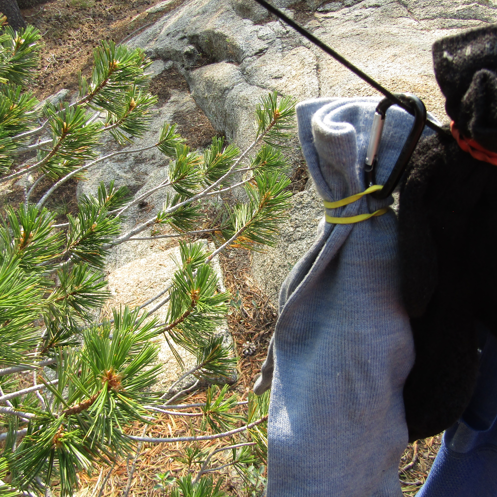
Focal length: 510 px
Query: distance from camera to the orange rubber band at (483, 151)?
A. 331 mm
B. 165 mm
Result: A.
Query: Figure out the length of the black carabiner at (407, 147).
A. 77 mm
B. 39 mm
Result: A.
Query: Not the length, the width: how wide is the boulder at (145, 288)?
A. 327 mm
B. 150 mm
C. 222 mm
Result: A.
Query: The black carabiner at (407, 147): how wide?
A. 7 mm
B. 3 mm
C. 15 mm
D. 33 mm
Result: D.
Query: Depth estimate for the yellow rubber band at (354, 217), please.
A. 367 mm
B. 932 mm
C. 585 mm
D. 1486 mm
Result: A.
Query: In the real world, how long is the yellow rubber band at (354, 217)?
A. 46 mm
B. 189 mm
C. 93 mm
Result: A.
